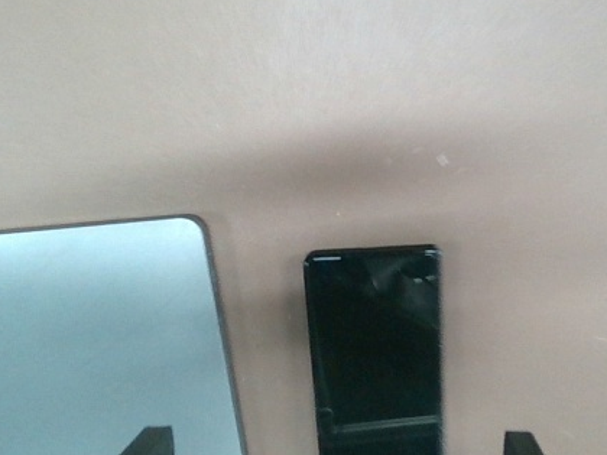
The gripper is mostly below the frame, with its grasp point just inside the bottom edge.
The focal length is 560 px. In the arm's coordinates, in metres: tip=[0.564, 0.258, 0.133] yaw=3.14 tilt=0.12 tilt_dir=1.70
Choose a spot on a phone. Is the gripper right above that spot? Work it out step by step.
Phone: pixel (370, 296)
Spot straight below the gripper: (354, 296)
Gap right in the image ≈ 0.009 m
Gap up in the image ≈ -0.001 m
Image right, in the arm's axes = (cos(yaw), sin(yaw)) = (cos(3.14), sin(3.14)) = (-1.000, 0.002)
Image up, in the arm's axes = (-sin(yaw), cos(yaw)) = (-0.002, -1.000)
Move = gap right × image right + gap up × image up = 0.009 × (-1.000, 0.002) + (-0.001) × (-0.002, -1.000) = (-0.009, 0.001) m
Goal = tip + move = (0.564, 0.258) + (-0.009, 0.001) = (0.555, 0.259) m
Distance to move = √((-0.009)² + 0.001²) = 0.009 m
Lined up (within 0.02 m)? 0.009 < 0.02, so yes
